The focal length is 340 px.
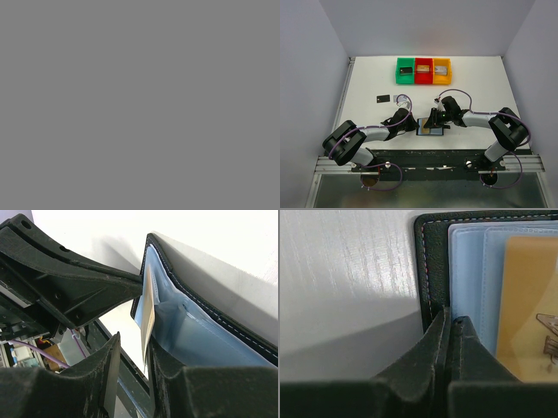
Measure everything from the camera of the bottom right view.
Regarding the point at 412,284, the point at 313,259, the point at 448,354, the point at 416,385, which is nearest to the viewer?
the point at 416,385

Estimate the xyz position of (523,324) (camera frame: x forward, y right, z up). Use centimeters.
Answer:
(13.5, 4.3, -0.4)

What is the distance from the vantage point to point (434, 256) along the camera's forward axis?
0.451ft

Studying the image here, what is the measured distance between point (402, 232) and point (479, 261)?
33 mm

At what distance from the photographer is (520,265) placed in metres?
0.124

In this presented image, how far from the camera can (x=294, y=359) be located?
128 millimetres

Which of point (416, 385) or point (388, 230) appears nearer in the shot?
point (416, 385)

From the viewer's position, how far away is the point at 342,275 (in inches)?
5.05

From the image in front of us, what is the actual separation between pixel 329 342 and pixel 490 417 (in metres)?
0.109

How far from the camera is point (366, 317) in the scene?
137mm

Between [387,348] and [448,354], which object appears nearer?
[448,354]

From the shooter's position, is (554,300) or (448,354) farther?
(554,300)

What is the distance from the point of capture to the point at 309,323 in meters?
0.128

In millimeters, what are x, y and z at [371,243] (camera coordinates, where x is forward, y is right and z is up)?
(130, -18, 27)

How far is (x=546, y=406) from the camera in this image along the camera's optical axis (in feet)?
0.103

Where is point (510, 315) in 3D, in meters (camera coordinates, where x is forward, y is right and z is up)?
(0.135, 0.037, -0.001)

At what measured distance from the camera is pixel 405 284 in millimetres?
141

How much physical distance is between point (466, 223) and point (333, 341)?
2.71 inches

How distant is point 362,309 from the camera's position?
0.444 feet

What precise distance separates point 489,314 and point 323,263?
0.227 feet

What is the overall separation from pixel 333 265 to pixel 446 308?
0.048 meters

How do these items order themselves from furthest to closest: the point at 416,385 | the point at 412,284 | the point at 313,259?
the point at 412,284 > the point at 313,259 > the point at 416,385

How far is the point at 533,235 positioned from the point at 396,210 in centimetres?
5.4
